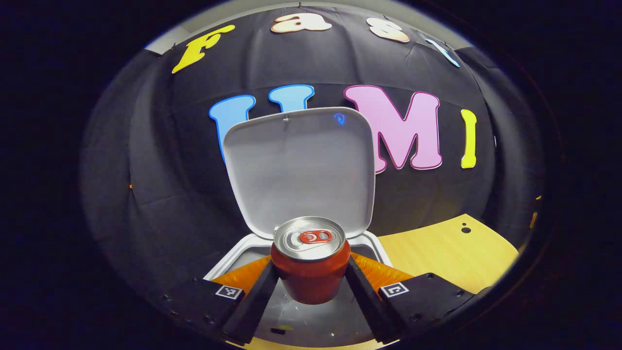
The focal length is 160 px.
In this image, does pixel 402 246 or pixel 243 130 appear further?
pixel 402 246

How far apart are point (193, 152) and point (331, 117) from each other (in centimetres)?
48.6

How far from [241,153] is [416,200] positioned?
60.0 centimetres

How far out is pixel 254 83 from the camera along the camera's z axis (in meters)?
0.35

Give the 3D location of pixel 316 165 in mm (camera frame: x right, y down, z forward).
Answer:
(7, -20, 192)

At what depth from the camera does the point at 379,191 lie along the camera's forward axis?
480 millimetres

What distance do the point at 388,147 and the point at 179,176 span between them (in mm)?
748

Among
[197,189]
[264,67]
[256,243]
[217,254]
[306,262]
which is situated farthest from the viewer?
[217,254]

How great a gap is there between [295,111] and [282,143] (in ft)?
0.15

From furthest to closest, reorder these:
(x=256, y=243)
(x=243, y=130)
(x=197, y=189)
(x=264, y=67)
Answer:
(x=197, y=189), (x=264, y=67), (x=256, y=243), (x=243, y=130)

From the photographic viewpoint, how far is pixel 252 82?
34.7 centimetres

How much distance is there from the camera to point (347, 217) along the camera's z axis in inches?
8.50

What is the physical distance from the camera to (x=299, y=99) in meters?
0.38

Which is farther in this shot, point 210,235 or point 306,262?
point 210,235

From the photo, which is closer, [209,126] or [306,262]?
[306,262]

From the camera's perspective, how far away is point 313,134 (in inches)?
6.98

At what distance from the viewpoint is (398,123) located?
39.7 cm

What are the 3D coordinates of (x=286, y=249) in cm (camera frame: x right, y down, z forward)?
(-1.7, 5.5, 9.6)

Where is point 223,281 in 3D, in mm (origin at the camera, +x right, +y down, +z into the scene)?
(-62, 82, 73)

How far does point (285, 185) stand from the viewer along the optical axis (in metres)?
0.20

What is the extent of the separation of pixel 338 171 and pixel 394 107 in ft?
1.24

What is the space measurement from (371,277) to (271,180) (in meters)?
0.17

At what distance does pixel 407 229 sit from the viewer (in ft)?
1.83
